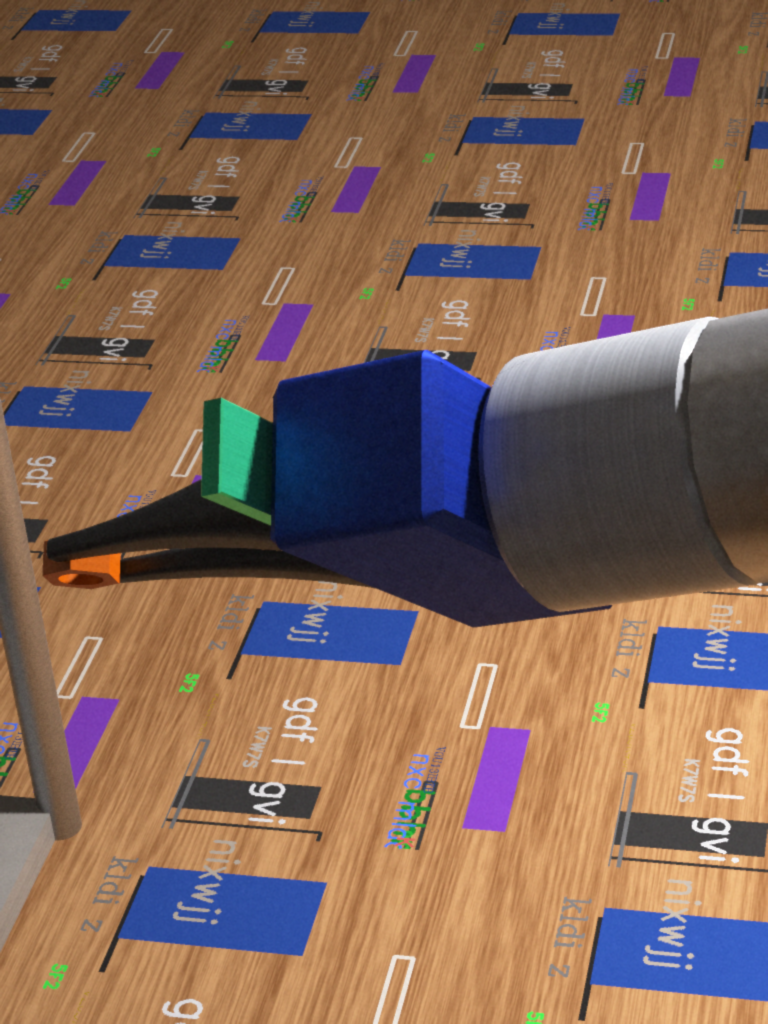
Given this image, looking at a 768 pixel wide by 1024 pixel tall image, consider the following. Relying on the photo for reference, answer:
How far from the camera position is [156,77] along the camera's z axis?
171.4cm

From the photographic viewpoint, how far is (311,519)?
0.550 meters

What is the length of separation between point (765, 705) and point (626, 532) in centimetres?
52.6

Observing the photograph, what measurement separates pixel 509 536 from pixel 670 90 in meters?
1.130

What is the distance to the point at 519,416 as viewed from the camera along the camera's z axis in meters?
0.547

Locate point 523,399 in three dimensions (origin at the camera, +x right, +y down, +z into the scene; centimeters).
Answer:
(3.3, -2.7, 54.9)

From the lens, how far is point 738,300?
4.460ft

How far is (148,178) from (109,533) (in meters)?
0.979

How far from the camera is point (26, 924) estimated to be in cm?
95.6

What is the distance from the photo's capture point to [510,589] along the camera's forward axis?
59.1 centimetres

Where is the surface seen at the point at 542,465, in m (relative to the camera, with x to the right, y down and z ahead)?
(0.037, -0.011, 0.540)

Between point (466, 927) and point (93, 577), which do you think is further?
point (466, 927)

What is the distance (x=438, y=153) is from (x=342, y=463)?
1.042 meters

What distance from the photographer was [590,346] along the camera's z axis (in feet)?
1.819

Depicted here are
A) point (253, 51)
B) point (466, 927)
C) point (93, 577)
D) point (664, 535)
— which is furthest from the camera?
point (253, 51)

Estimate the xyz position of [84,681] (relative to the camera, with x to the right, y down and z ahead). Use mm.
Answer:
(-142, 80, 1094)

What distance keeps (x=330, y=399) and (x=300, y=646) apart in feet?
1.829

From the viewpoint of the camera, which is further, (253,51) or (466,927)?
(253,51)

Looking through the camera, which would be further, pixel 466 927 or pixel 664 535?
pixel 466 927

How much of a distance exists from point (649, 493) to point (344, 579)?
0.122m

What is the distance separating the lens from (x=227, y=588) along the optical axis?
45.27 inches

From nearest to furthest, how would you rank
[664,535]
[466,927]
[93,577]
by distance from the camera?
[664,535]
[93,577]
[466,927]

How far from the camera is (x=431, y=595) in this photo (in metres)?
0.597
